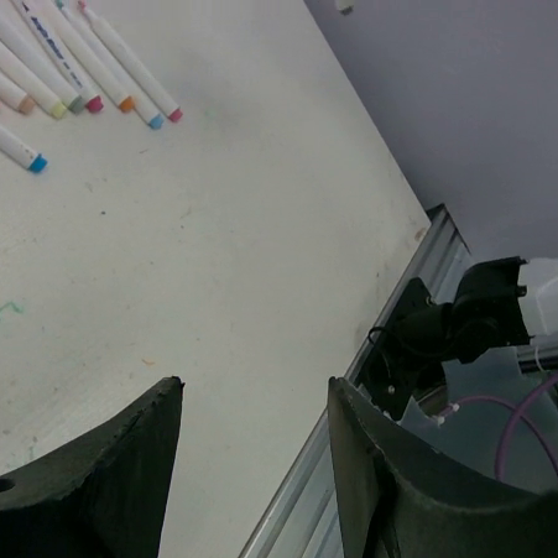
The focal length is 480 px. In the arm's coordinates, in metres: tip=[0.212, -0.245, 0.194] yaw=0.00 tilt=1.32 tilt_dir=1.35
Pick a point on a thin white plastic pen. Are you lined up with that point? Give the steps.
Thin white plastic pen: at (104, 31)
Spot straight below the gripper: (50, 436)
Gap right in the picture ≈ -0.019 m (measured parallel to the ground, though from here the point appears right of the landing spot)
Gap up in the picture ≈ 0.310 m
Picture right, in the arm's axes = (cos(yaw), sin(yaw)) = (cos(0.00), sin(0.00)) = (1.000, 0.000)
Picture up, in the arm's axes = (-sin(yaw), cos(yaw)) = (0.000, 1.000)
Move = gap right · picture right + gap up · picture up = -0.019 · (1.000, 0.000) + 0.310 · (0.000, 1.000) = (-0.019, 0.310) m
Target = tip + move = (0.212, -0.245) + (-0.019, 0.310) = (0.193, 0.065) m
Distance to move = √((-0.019)² + 0.310²) = 0.311 m
Lined up (within 0.02 m)? 0.311 ≥ 0.02, so no
